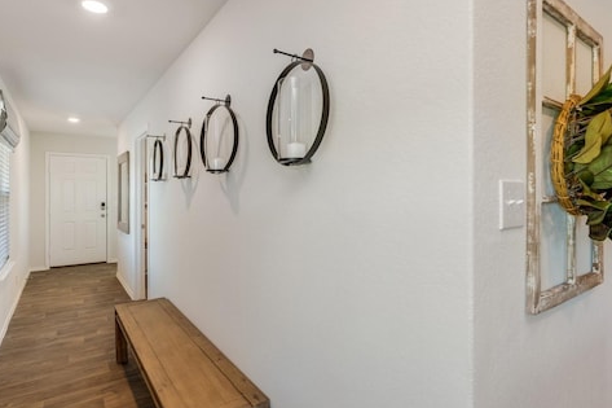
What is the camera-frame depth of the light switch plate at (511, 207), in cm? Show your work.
Edge pixels: (511, 180), (512, 228)
Real size across the line of sight ≈ 12.7 cm
Size in the image = √((512 − 511)² + (228 − 180)²) = 48 px
Focal length ≈ 350 px
Distance = focal length × real size / size in the image = 350 × 12.7 / 48 = 92.6 cm
